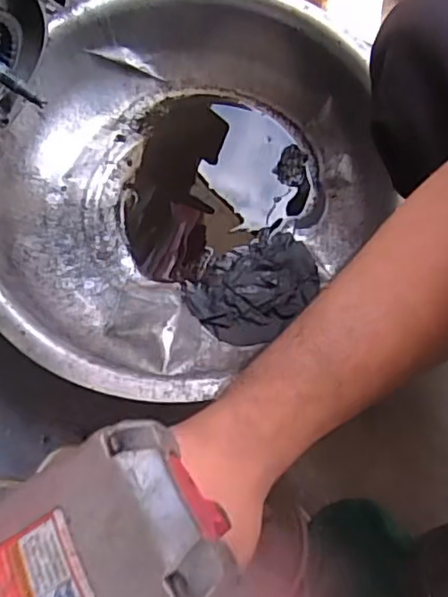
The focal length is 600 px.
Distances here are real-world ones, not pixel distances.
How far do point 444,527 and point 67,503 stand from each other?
0.598m

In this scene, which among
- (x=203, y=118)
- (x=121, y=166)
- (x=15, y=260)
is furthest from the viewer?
(x=203, y=118)

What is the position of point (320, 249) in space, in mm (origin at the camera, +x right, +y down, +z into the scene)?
(121, -63, 749)

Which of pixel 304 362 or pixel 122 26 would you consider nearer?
pixel 304 362

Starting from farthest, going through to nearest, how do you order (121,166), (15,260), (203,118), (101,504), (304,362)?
(203,118) > (121,166) > (15,260) > (304,362) > (101,504)

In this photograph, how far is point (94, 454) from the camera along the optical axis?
8.11 inches

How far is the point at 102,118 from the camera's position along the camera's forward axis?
2.606 ft

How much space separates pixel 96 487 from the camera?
0.654ft

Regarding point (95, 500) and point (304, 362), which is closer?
point (95, 500)

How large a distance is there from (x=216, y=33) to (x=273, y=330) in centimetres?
39.2

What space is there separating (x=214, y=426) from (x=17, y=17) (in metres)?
0.458

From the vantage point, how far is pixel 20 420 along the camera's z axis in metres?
0.720

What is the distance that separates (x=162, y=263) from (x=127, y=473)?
1.438 meters

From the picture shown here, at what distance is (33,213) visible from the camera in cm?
74.8

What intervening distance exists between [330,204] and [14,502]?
621mm

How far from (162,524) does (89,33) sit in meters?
0.662

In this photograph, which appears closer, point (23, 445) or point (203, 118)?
point (23, 445)

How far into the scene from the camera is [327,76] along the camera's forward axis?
0.722m

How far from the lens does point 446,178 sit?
33.3 cm

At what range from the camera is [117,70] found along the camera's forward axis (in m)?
0.776

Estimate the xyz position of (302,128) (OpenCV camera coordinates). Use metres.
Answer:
(0.108, -0.233, 0.794)

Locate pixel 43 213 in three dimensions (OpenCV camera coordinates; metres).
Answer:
(-0.226, -0.110, 0.755)

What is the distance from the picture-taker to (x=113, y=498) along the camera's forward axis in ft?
0.640
